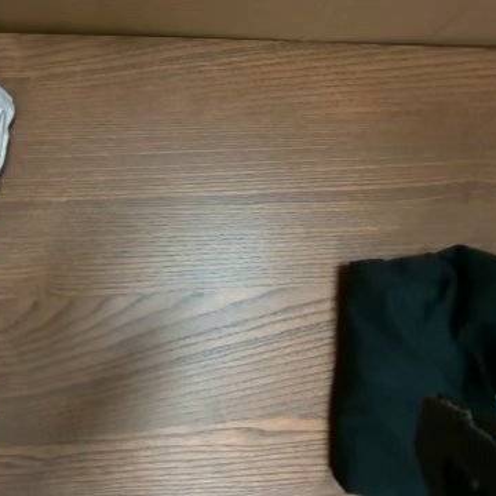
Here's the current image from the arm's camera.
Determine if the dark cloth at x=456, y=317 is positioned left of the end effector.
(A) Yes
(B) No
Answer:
B
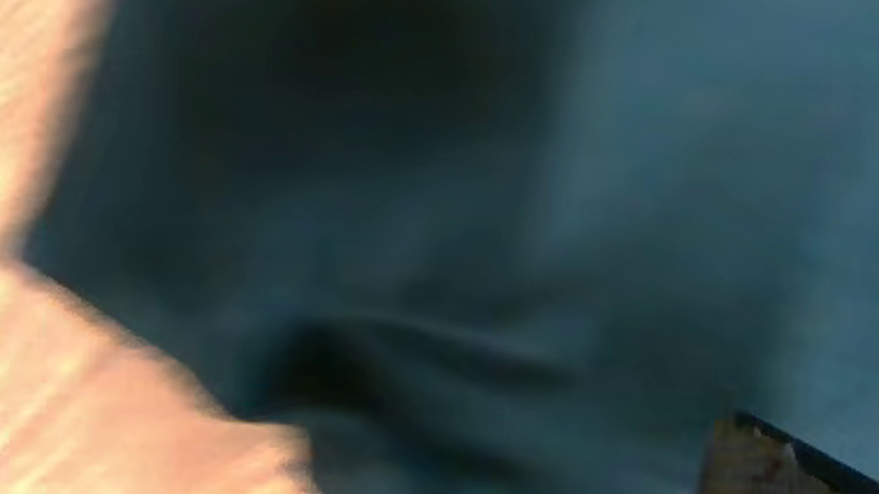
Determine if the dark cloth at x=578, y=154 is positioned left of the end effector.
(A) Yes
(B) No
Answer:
B
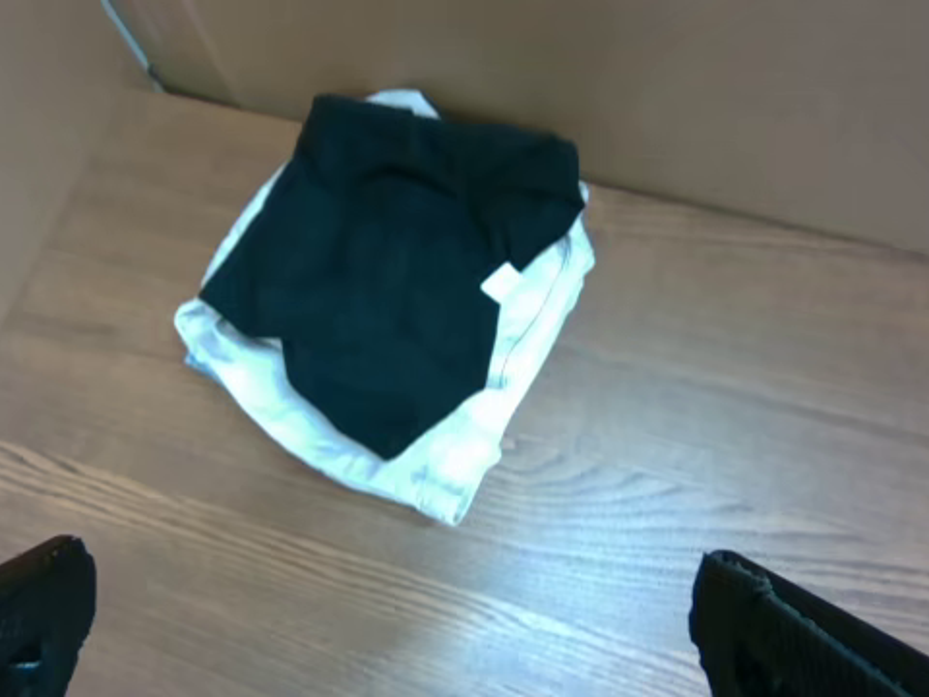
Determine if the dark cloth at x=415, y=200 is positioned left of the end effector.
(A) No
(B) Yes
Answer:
A
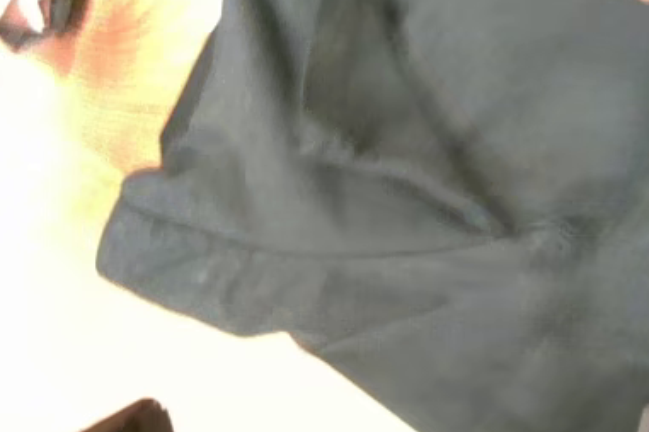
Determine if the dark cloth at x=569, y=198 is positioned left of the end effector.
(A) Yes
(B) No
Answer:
B
